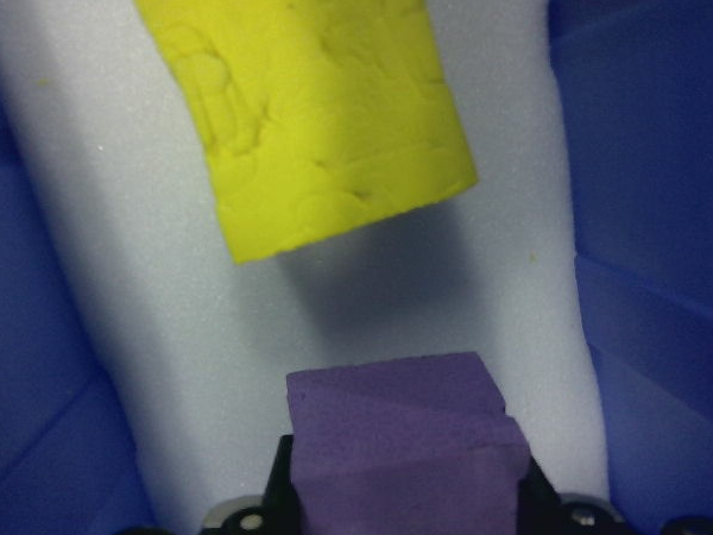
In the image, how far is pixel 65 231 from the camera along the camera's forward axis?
7.65 inches

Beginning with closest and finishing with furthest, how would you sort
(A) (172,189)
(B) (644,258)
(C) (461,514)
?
(C) (461,514) < (B) (644,258) < (A) (172,189)

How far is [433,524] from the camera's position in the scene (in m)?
0.119

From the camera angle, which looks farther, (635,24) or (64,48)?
(64,48)

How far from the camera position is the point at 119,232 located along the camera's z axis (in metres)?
0.199

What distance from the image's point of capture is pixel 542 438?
0.747 feet

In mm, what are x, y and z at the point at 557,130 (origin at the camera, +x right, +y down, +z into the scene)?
(73, -50, 200)

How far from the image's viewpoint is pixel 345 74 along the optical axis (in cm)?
13.8

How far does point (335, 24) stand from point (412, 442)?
0.335 feet

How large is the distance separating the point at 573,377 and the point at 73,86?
216mm

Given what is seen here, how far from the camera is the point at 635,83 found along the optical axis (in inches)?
6.07

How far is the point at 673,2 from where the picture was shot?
5.22 inches

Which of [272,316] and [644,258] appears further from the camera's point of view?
[272,316]

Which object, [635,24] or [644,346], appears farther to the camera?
[644,346]

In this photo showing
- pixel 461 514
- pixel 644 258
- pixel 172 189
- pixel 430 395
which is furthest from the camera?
pixel 172 189

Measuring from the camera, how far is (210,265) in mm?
204

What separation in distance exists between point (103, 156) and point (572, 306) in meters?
0.183

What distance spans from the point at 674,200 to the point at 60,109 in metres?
0.196

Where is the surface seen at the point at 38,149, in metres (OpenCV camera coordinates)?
(-0.110, -0.041, 0.190)

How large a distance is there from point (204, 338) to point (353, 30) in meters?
0.126

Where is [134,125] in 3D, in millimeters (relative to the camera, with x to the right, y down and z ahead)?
(-77, -49, 192)

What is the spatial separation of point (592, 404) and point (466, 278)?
7.7 centimetres

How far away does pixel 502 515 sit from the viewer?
0.401 feet
